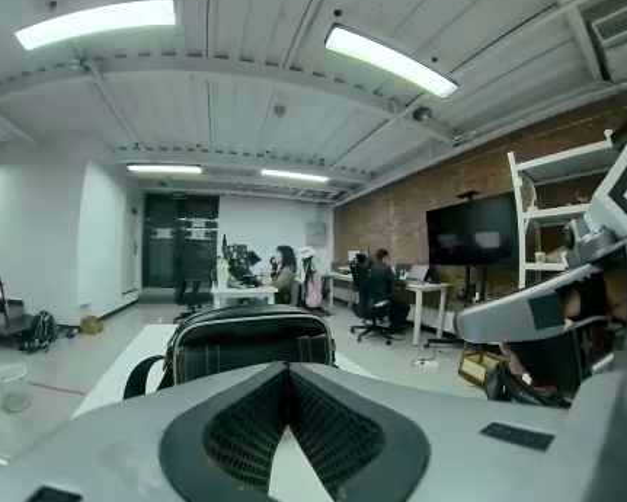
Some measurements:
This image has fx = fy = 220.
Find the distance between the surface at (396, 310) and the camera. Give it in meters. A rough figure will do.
2.9
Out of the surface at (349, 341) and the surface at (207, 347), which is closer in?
surface at (207, 347)
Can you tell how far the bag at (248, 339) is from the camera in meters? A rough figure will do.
0.3
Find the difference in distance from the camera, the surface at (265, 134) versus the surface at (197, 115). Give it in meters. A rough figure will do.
0.6
